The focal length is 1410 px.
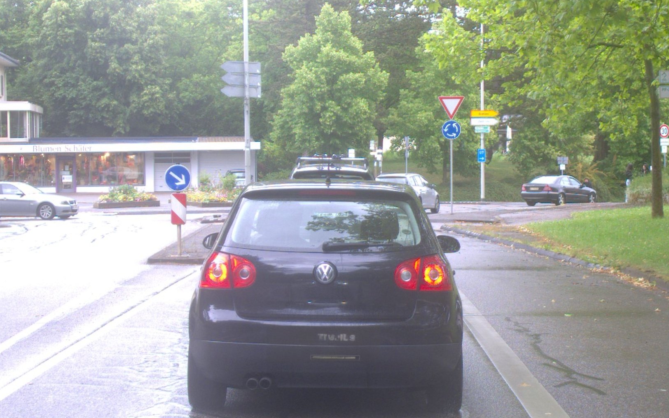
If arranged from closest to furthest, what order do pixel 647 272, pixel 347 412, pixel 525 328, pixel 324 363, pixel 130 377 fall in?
pixel 324 363 < pixel 347 412 < pixel 130 377 < pixel 525 328 < pixel 647 272

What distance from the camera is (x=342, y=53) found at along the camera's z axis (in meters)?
78.6

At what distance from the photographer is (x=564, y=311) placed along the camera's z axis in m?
15.8

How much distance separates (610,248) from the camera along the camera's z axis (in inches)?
976

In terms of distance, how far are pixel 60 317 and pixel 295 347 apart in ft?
22.9

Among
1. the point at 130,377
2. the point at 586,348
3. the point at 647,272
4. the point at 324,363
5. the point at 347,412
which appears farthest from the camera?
the point at 647,272

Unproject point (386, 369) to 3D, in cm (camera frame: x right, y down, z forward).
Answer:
(30, 93, 824)

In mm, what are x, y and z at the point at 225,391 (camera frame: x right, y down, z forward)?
(-640, 1069, 8336)

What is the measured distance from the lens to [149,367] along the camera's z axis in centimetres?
1103

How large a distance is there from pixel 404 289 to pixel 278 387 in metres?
1.06

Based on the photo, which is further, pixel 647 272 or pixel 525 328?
pixel 647 272

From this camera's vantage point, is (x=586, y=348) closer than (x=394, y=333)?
No

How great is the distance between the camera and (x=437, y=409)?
909 cm

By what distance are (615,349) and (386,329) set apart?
16.5 ft

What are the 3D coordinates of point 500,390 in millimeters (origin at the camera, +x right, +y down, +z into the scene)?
(1195, 1294, 10165)

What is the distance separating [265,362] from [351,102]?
7161cm

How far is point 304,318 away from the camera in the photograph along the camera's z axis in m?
8.18

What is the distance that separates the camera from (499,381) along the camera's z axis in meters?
10.6

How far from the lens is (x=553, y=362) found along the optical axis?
1160 centimetres

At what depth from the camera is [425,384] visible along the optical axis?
8.25m

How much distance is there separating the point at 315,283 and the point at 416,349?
695mm

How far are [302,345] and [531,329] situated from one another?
20.4 feet

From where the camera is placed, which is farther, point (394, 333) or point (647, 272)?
point (647, 272)
